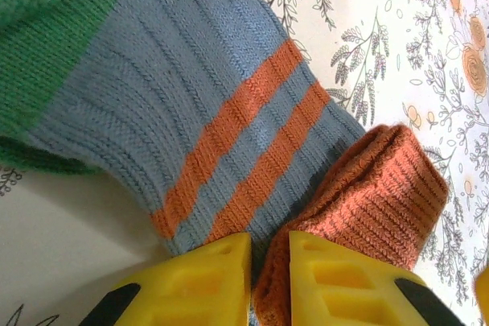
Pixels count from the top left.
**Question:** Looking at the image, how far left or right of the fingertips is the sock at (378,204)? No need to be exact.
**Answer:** 4 centimetres right or so.

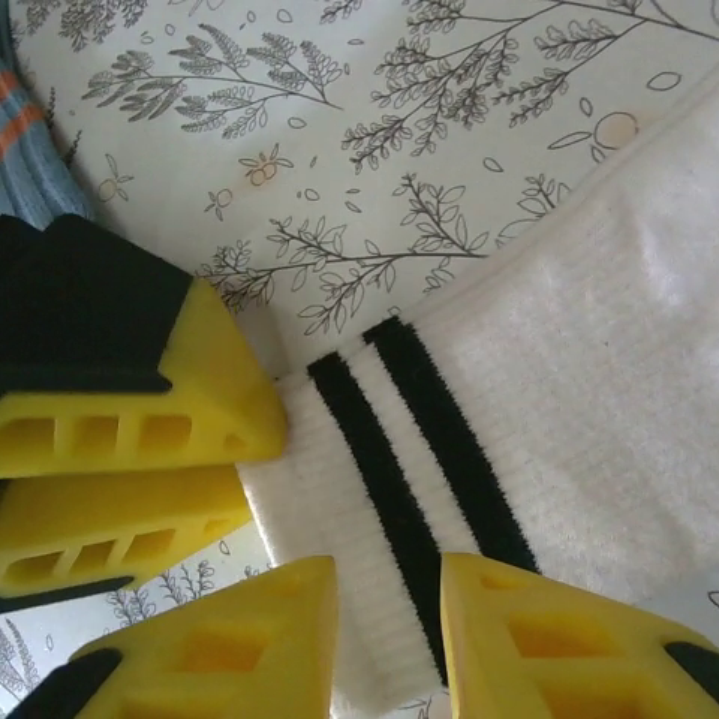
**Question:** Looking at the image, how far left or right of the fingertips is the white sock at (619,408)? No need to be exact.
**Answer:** 5 centimetres right or so.

